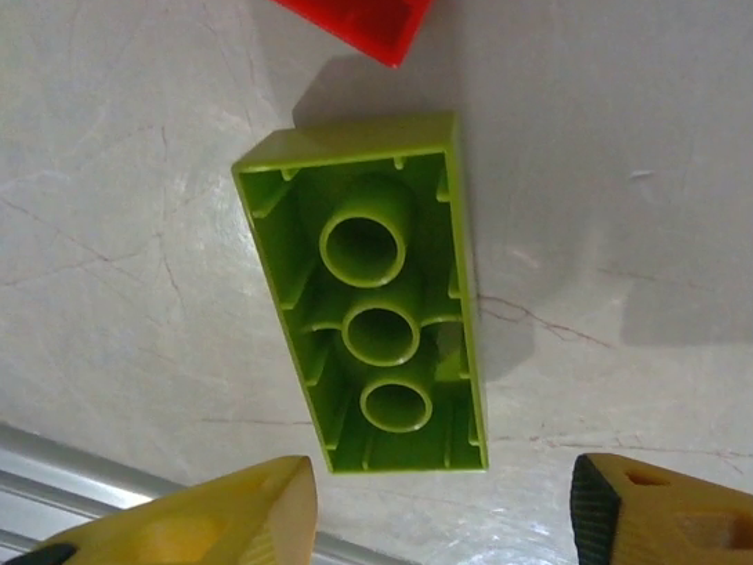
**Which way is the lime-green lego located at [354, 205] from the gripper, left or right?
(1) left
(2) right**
1

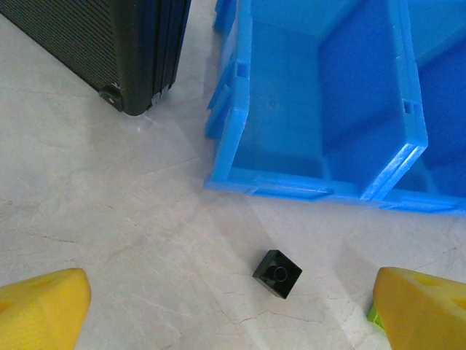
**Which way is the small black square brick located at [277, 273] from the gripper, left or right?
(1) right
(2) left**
1

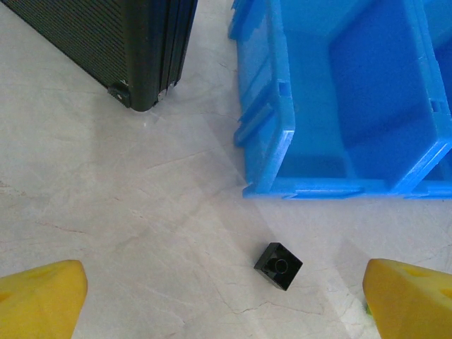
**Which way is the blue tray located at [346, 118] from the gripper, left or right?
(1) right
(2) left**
1

